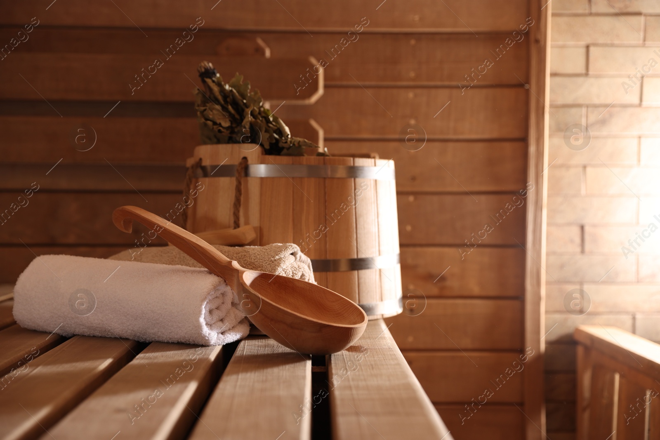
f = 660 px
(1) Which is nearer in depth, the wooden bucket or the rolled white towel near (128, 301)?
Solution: the rolled white towel
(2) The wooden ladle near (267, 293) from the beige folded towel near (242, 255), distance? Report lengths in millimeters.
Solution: 76 millimetres
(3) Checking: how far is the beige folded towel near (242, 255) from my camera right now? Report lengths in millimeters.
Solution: 850 millimetres
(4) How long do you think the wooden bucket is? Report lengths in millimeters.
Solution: 331 millimetres
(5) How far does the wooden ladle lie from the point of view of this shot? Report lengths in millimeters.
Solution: 801 millimetres
